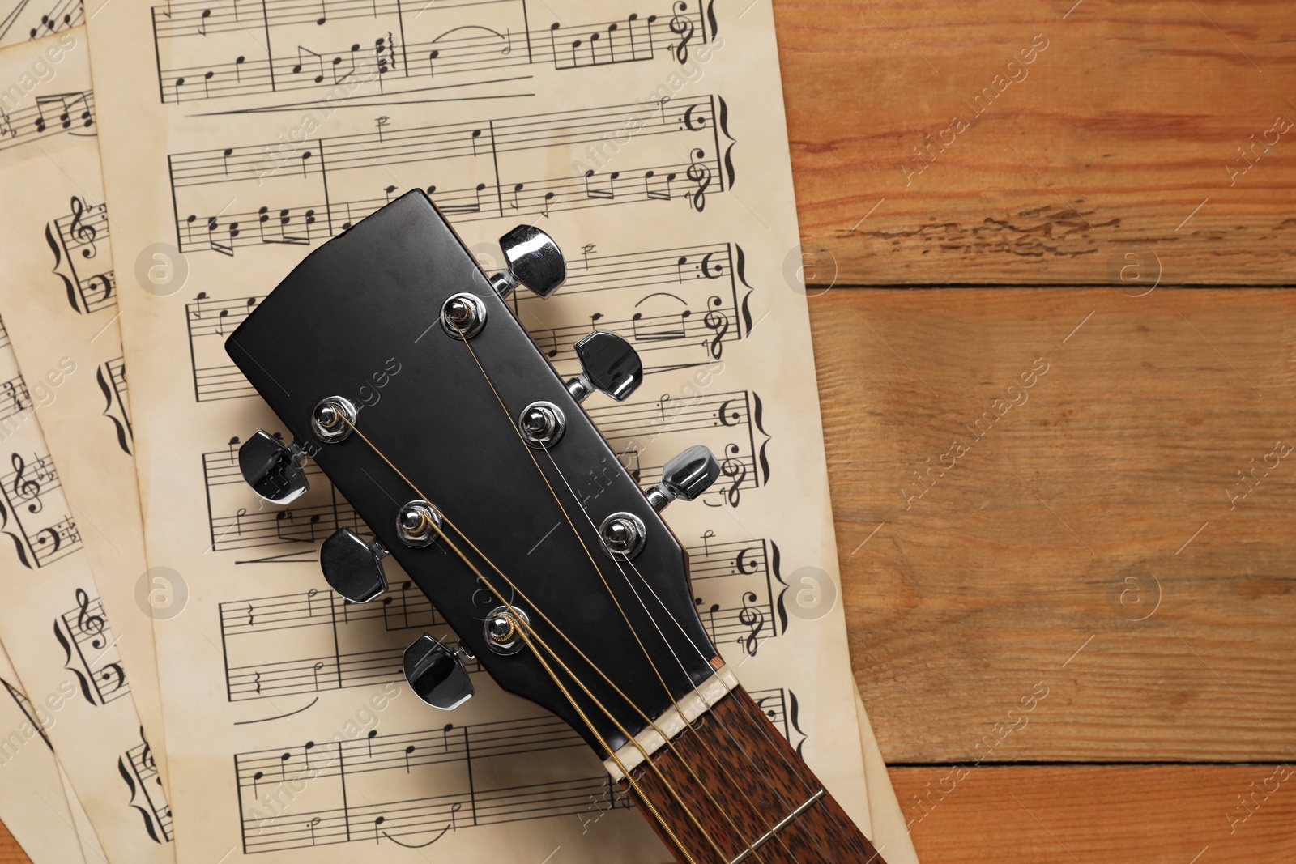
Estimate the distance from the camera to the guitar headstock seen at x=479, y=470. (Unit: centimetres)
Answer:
35.1
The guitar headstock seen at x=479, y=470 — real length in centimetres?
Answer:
16.3
